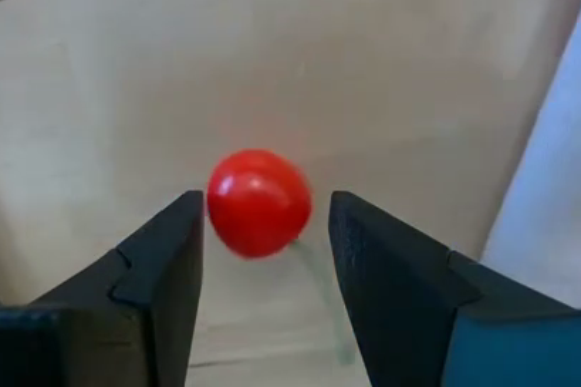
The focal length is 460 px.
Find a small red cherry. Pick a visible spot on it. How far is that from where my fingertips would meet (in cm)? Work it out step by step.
Where the fingertips would meet: at (276, 218), depth ≈ 11.0 cm
Small red cherry: at (260, 201), depth ≈ 10.9 cm
Ahead = object depth − fingertip depth = 10.9 − 11.0 = -0.1 cm
Right of the fingertips ≈ -0.4 cm
Down from the fingertips ≈ -0.4 cm
Straight-line distance = √(ahead² + right² + down²) = √((-0.1)² + (-0.4)² + (-0.4)²) = 0.6 cm
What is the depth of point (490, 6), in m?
0.107
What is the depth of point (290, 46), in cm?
11.5
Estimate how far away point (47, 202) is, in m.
0.135
